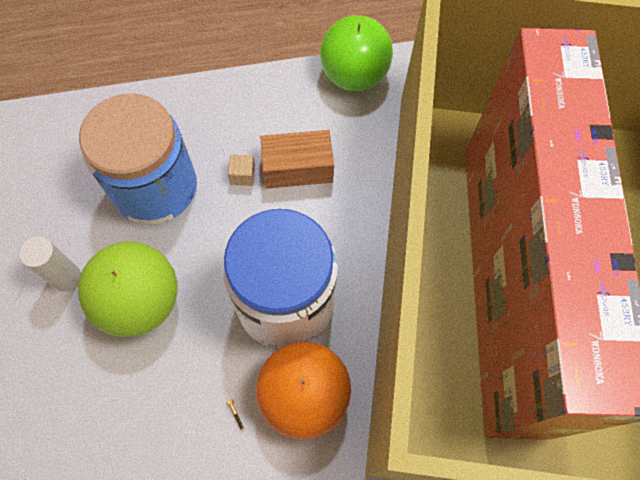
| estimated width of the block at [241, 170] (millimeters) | 25 |
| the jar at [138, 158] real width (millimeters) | 82 |
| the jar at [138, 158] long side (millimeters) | 123 |
